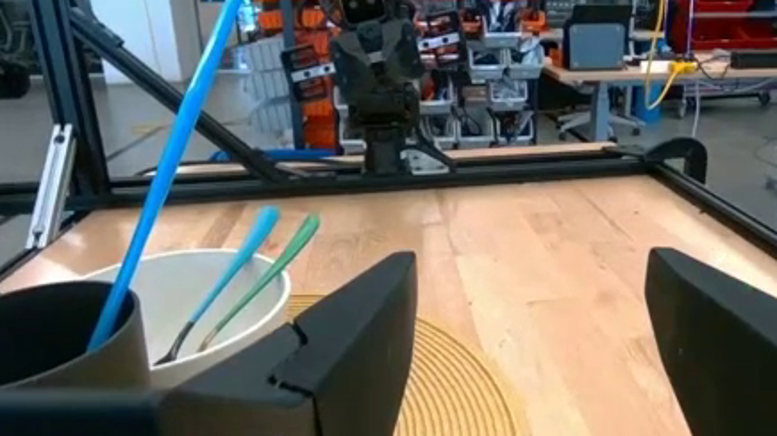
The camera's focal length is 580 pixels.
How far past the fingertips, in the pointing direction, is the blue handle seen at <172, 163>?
0.131 metres.

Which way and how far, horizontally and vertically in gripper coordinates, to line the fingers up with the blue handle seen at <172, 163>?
Left 0.137 metres and down 0.025 metres.

